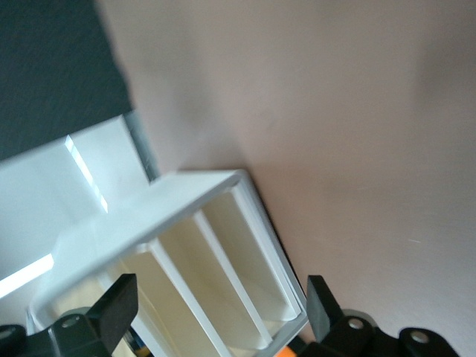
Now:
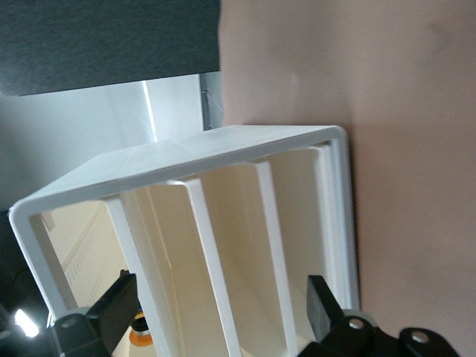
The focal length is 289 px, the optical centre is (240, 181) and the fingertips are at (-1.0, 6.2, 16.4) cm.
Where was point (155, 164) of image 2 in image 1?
[123, 240]
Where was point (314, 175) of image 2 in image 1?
[238, 208]
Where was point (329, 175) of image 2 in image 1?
[246, 204]
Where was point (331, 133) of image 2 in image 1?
[237, 176]
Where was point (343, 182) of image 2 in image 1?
[257, 205]
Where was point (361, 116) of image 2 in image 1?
[251, 159]
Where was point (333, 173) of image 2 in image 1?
[249, 201]
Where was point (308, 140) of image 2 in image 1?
[223, 185]
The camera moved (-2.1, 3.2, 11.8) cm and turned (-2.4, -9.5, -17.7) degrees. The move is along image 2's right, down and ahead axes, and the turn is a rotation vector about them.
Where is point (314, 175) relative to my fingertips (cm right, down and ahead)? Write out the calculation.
Same point in image 1: (238, 208)
Lens distortion: small
Corrected for the turn = (238, 208) rotated by (2.4, 9.5, 17.7) degrees = (279, 202)
Shift in x = 279 − 314 = -35 px
Pixels from centre = 279 − 240 = 39 px
Depth = (focal length × move right − pixels from centre × move ahead) ÷ shift = (289 × (-2.1) − 39 × 11.8) ÷ (-35) = (-606.9 − 460.2) ÷ (-35) = -1067.1 ÷ (-35) = 30.5 cm
Right of the camera = (x − centre x) × depth ÷ focal length = (314 − 240) × 30.5 ÷ 289 = 7.8 cm
Down from the camera = (y − centre y) × depth ÷ focal length = (175 − 181) × 30.5 ÷ 289 = -0.6 cm
From the fingertips = (right, down, depth) − fingertips = (7.8, -0.6, 30.5) − (-1.0, 6.2, 16.4) = (8.8, -6.8, 14.1) cm
Between the fingers? no
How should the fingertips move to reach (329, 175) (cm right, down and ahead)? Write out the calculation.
Same point in image 1: (246, 204)
Lens distortion: small
Corrected for the turn = (246, 204) rotated by (2.4, 9.5, 17.7) degrees = (288, 200)
Shift in x = 288 − 329 = -41 px
Pixels from centre = 288 − 240 = 48 px
Depth = (focal length × move right − pixels from centre × move ahead) ÷ shift = (289 × (-2.1) − 48 × 11.8) ÷ (-41) = (-606.9 − 566.4) ÷ (-41) = -1173.3 ÷ (-41) = 28.6 cm
Right of the camera = (x − centre x) × depth ÷ focal length = (329 − 240) × 28.6 ÷ 289 = 8.8 cm
Down from the camera = (y − centre y) × depth ÷ focal length = (175 − 181) × 28.6 ÷ 289 = -0.6 cm
From the fingertips = (right, down, depth) − fingertips = (8.8, -0.6, 28.6) − (-1.0, 6.2, 16.4) = (9.8, -6.8, 12.2) cm
Between the fingers? no
